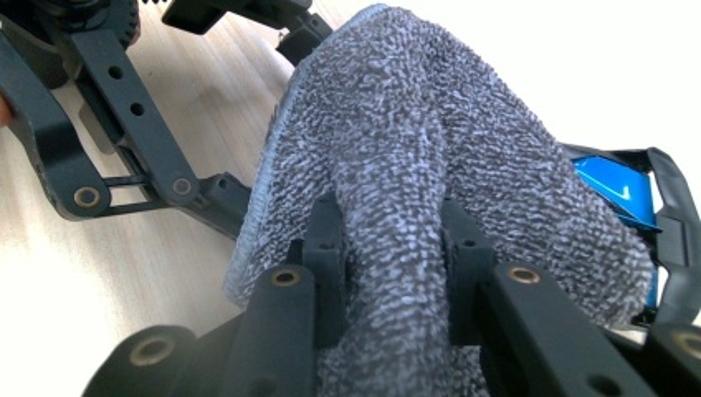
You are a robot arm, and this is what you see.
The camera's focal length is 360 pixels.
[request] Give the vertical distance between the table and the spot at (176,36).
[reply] approx. 0.0 cm
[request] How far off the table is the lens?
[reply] approx. 13.9 cm
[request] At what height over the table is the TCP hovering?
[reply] approx. 3.4 cm
